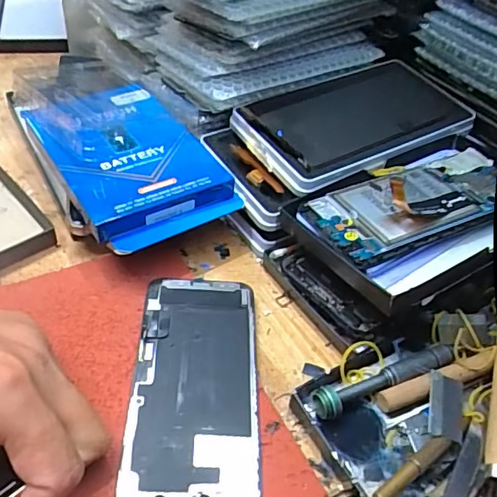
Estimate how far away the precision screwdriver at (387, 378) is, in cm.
29.2
